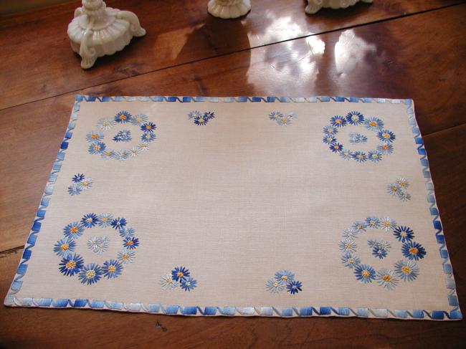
(1) Please tell me how long the embroidered linen cloth at (241, 210) is.
Options: 309 millimetres | 450 millimetres
Solution: 450 millimetres
